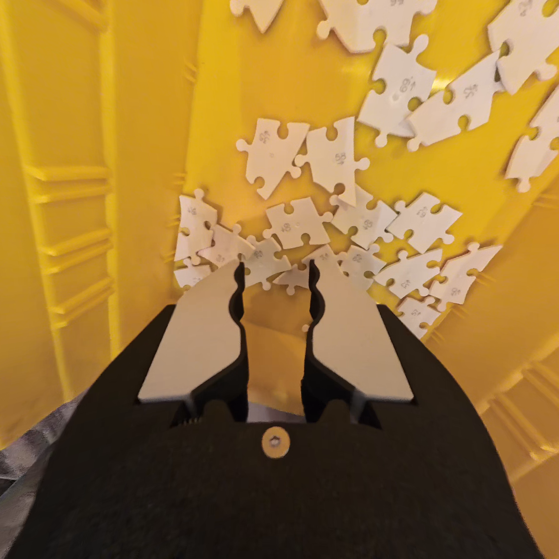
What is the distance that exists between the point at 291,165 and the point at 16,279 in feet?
0.373

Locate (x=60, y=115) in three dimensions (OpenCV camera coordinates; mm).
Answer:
(-60, -45, 64)

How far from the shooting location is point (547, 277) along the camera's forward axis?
4.34 inches

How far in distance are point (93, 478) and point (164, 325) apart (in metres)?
0.043

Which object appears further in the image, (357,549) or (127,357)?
(127,357)

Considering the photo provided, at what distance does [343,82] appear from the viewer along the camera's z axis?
0.346 ft

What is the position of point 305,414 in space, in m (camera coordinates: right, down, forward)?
(0.016, 0.079, 0.138)

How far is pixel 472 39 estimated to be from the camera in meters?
0.096

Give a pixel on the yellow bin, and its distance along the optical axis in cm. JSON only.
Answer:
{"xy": [90, 151], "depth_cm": 7.5}

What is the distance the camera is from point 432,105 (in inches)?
4.09

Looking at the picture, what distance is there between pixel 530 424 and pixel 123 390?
16.1 centimetres

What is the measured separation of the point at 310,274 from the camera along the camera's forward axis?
4.77 inches

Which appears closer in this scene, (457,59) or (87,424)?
(87,424)

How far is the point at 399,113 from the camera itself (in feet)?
0.351

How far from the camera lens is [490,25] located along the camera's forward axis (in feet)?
0.300

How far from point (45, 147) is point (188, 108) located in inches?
2.79

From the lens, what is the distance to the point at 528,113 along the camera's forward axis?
0.346 feet

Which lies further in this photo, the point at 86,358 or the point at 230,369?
the point at 86,358
